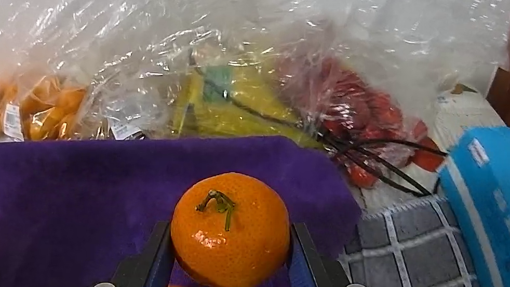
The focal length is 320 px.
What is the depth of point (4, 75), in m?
0.302
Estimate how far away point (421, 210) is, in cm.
20.3
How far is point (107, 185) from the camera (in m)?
0.255
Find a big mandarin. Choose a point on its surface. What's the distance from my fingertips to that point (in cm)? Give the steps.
Where the fingertips would meet: at (233, 238), depth ≈ 12.9 cm
Big mandarin: at (231, 237), depth ≈ 9.7 cm
Ahead = object depth - fingertip depth = 9.7 - 12.9 = -3.2 cm
Right of the fingertips ≈ -0.1 cm
Down from the fingertips ≈ -0.9 cm
Distance = √(ahead² + right² + down²) = √((-3.2)² + (-0.1)² + (-0.9)²) = 3.3 cm
